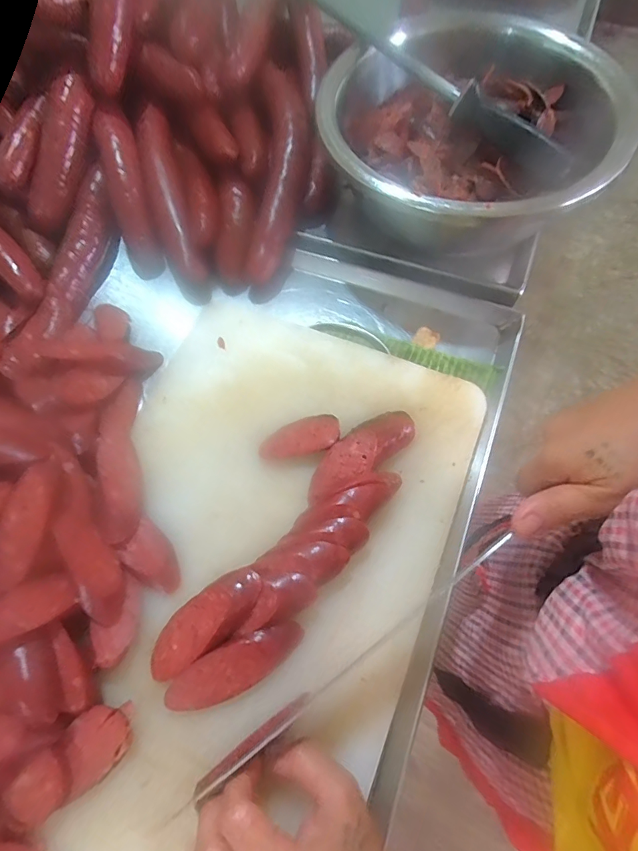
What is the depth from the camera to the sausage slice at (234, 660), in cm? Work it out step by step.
Edges: (164, 704), (302, 632)
Real size across the view ≈ 11.2 cm
Size in the image = √((302 − 164)² + (704 − 632)²) = 156 px
Focal length ≈ 440 px
Depth = focal length × real size / size in the image = 440 × 11.2 / 156 = 31.6 cm
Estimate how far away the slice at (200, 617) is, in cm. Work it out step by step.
Edges: (151, 664), (260, 578)
Real size across the view ≈ 10.1 cm
Size in the image = √((260 − 151)² + (664 − 578)²) = 139 px
Depth = focal length × real size / size in the image = 440 × 10.1 / 139 = 32.0 cm
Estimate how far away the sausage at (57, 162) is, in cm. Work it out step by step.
Edges: (76, 72), (44, 233)
Real size across the view ≈ 17.6 cm
Size in the image = √((76 − 44)² + (233 − 72)²) = 164 px
Depth = focal length × real size / size in the image = 440 × 17.6 / 164 = 47.2 cm
